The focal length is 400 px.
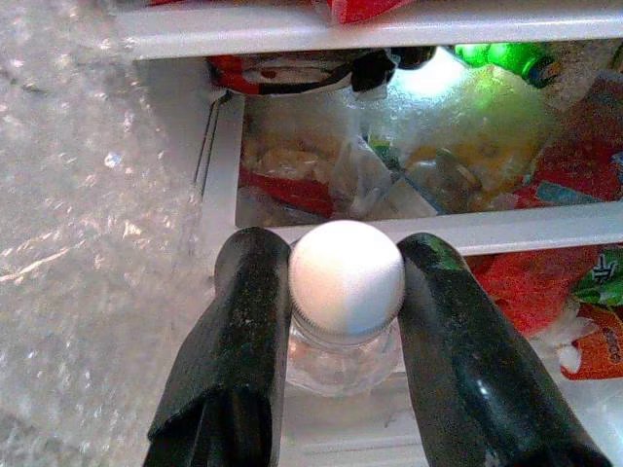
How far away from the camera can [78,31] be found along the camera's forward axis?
131 millimetres

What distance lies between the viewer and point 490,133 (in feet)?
1.477

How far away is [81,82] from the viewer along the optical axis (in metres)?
0.137

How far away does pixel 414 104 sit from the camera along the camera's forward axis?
0.457 m

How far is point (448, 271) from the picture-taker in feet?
0.257

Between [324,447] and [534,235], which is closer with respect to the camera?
[534,235]

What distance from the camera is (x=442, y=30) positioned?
0.500ft

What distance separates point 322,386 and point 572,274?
35.1cm

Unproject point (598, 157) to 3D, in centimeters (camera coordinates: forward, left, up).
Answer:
(41.1, -29.5, 7.9)

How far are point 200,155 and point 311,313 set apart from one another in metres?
0.259

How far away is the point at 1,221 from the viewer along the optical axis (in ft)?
0.363

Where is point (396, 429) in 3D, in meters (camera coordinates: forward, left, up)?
(0.645, -0.133, -0.322)

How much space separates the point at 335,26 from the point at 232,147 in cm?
22.7

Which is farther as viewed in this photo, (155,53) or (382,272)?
(155,53)

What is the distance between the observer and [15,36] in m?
0.121

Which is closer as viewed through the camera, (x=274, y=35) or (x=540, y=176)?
(x=274, y=35)

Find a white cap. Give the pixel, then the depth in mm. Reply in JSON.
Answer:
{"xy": [346, 293], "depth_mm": 87}

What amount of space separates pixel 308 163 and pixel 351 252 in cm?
38.5
